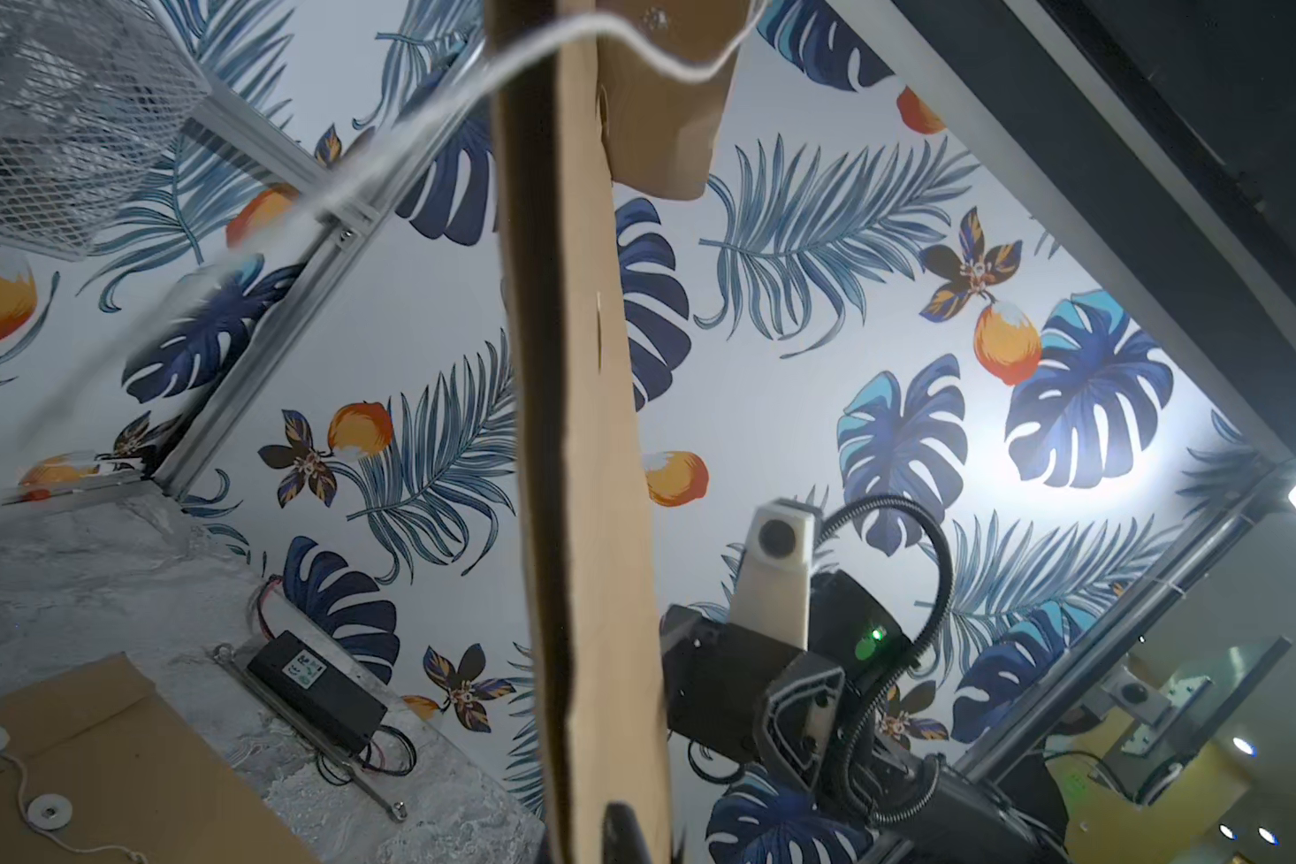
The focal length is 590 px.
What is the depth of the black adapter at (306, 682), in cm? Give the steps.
True size ≈ 13.7 cm
Endpoints: (261, 648), (371, 733)
Apparent size = √((371 - 261)² + (733 - 648)²) = 139 px
Depth = focal length · true size / apparent size = 590 · 13.7 / 139 = 58.2 cm
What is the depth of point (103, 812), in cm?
40.5
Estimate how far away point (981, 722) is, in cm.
79.4
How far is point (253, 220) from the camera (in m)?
0.604
